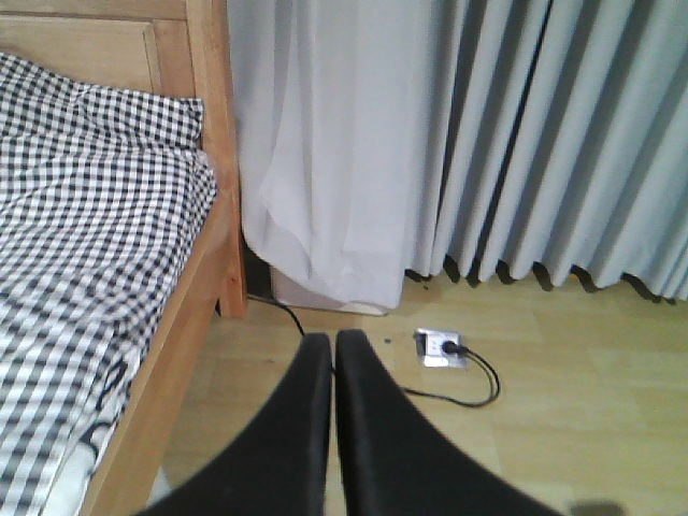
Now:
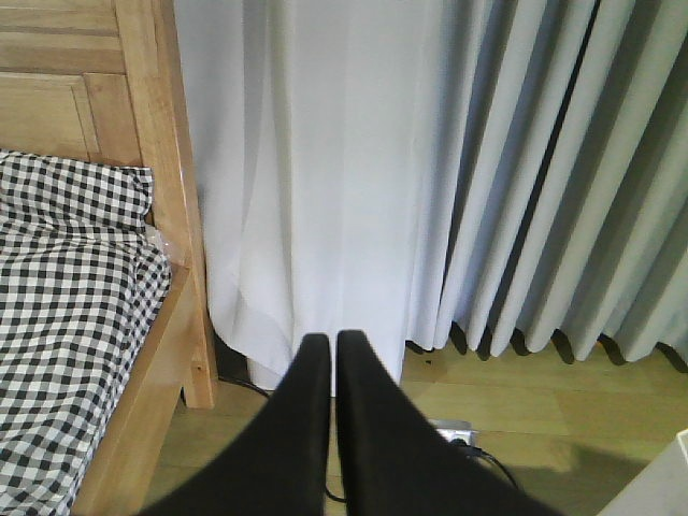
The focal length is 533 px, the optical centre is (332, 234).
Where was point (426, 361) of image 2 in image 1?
[423, 287]
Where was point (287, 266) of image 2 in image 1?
[308, 188]
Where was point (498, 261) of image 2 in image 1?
[484, 195]
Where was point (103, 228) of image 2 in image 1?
[165, 145]
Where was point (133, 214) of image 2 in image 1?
[188, 136]
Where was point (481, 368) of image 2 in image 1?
[470, 293]
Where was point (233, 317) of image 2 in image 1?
[263, 234]
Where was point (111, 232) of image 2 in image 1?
[171, 149]
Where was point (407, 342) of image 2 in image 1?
[407, 270]
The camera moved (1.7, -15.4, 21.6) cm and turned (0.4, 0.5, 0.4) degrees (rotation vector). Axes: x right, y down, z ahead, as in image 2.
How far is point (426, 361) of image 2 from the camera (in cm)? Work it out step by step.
In image 1: (423, 287)
Lens distortion: small
Corrected for the turn = (423, 287) rotated by (-0.4, -0.5, -0.4) degrees = (419, 290)
Disparity in y = 290 - 361 = -71 px
Pixels from centre = 290 - 234 = 56 px
Depth = (focal length * move down - pixels from centre * move ahead) / disparity = (533 * (-15.4) - 56 * 21.6) / (-71) = (-8208.2 - 1209.6) / (-71) = -9417.8 / (-71) = 132.6 cm
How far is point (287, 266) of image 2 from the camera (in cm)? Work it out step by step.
In image 1: (308, 188)
Lens distortion: small
Corrected for the turn = (308, 188) rotated by (-0.4, -0.5, -0.4) degrees = (303, 192)
Disparity in y = 192 - 266 = -74 px
Pixels from centre = 192 - 234 = -42 px
Depth = (focal length * move down - pixels from centre * move ahead) / disparity = (533 * (-15.4) - (-42) * 21.6) / (-74) = (-8208.2 - (-907.2)) / (-74) = -7301 / (-74) = 98.7 cm
